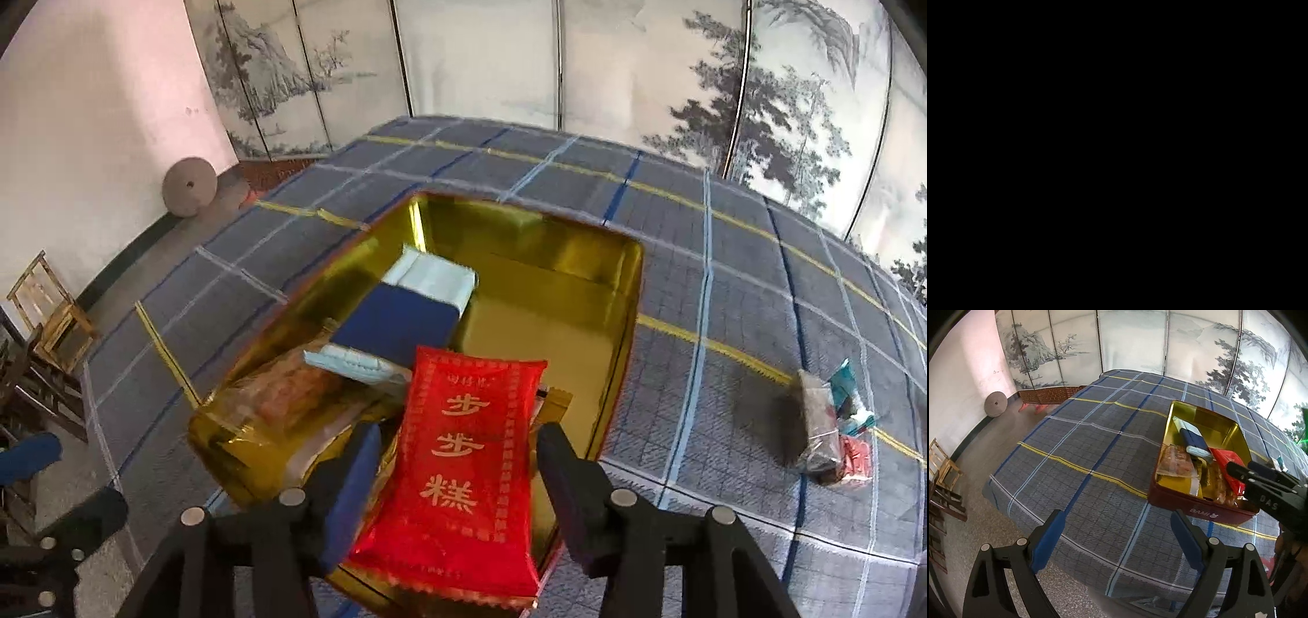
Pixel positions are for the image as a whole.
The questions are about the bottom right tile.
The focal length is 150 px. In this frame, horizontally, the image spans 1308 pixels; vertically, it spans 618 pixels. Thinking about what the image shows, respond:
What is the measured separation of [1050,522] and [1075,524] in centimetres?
10.7

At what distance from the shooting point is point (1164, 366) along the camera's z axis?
0.834 meters

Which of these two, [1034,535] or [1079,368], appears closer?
[1034,535]

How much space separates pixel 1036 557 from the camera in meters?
0.058

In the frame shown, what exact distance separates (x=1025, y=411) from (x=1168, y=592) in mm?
2363

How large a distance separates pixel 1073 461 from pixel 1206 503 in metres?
0.219

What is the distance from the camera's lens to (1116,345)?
2.595 ft

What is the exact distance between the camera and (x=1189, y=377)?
80.6 centimetres

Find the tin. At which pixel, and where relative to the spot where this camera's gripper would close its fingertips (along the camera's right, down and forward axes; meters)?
(1201, 509), offset (0.108, 0.014, 0.031)

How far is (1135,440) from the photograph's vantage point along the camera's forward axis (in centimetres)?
27.6

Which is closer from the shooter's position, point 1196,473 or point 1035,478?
point 1196,473

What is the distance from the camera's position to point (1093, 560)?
0.500 feet

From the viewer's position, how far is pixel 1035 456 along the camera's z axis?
0.265 metres

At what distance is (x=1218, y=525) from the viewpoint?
0.563 ft

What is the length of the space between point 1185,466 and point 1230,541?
0.463ft

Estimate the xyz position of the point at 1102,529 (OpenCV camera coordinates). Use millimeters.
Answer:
(-20, 75, 179)

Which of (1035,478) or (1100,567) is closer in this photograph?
(1100,567)

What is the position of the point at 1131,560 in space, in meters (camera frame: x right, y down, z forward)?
(0.017, 0.108, 0.152)
